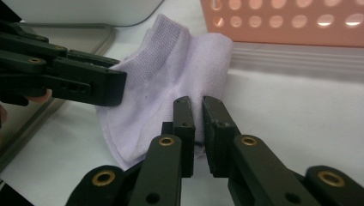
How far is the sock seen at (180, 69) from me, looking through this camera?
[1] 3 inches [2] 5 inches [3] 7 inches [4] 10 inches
[2]
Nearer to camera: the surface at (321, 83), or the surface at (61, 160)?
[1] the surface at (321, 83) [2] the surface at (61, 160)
[1]
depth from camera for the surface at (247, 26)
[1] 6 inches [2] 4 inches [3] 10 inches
[1]
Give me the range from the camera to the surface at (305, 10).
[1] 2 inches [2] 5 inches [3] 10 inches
[2]
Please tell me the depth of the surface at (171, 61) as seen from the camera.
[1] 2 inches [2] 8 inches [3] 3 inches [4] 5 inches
[4]
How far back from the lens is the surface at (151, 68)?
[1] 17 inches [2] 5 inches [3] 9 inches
[2]
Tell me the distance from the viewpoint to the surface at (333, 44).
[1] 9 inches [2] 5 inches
[2]
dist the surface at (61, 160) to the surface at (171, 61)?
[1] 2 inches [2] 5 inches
[2]
